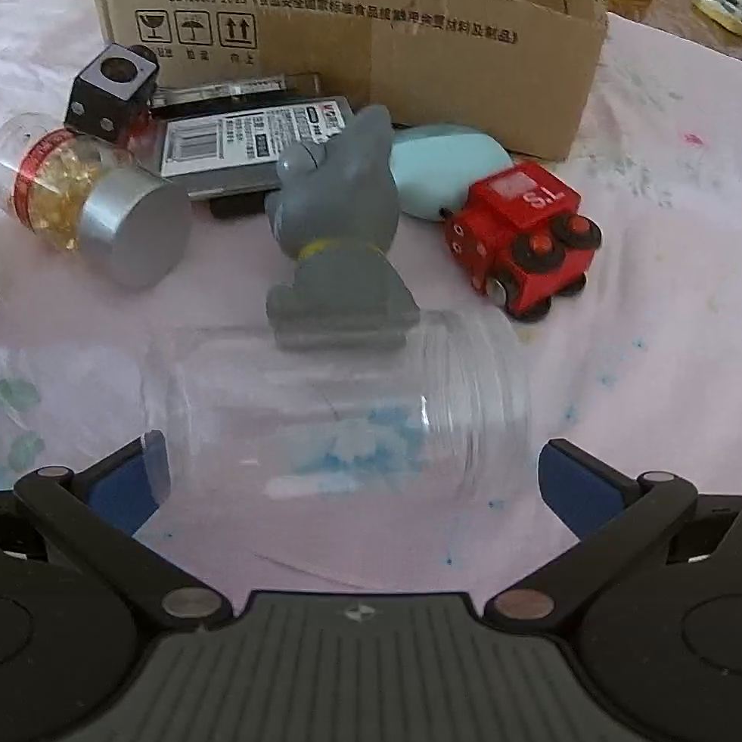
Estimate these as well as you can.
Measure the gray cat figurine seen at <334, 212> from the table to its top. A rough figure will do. about 5 centimetres
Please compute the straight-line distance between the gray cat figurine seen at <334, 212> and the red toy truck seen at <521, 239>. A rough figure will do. about 7 centimetres
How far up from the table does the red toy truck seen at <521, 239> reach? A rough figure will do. about 3 centimetres
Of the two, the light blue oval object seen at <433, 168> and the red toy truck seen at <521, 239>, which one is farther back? the light blue oval object
